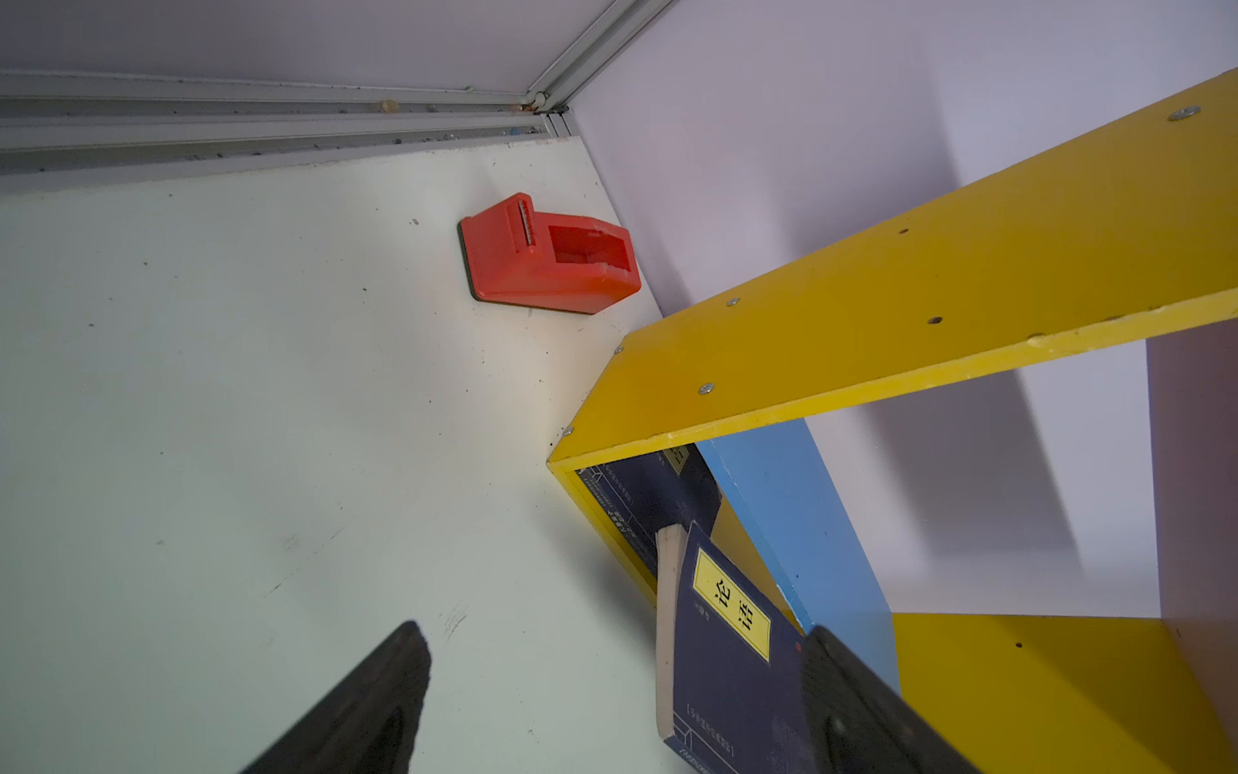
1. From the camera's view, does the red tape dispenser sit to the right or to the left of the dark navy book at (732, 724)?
left
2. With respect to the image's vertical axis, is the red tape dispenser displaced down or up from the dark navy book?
up
